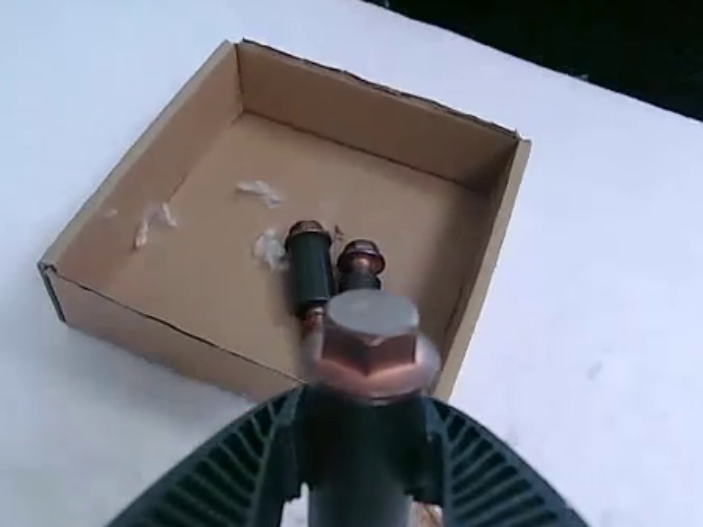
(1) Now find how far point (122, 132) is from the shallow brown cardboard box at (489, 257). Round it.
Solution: 8 inches
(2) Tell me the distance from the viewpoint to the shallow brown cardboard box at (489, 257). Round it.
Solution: 11 inches
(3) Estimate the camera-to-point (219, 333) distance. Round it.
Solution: 12 inches
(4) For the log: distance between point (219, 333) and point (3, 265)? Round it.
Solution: 4 inches
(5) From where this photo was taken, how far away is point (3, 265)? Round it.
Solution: 12 inches
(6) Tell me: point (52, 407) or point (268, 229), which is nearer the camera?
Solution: Point (52, 407)
